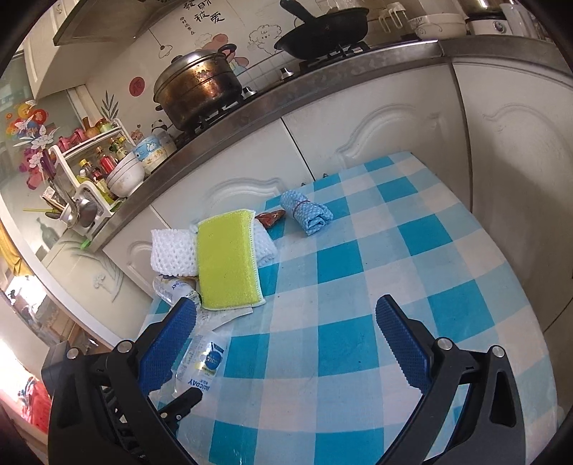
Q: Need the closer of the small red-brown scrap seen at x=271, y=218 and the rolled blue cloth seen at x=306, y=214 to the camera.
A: The rolled blue cloth
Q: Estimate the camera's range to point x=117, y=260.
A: Roughly 67.9 cm
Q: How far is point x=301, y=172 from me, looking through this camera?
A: Roughly 47.0 cm
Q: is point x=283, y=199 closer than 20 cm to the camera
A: No
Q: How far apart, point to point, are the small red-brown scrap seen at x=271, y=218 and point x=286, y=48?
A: Roughly 54.0 cm
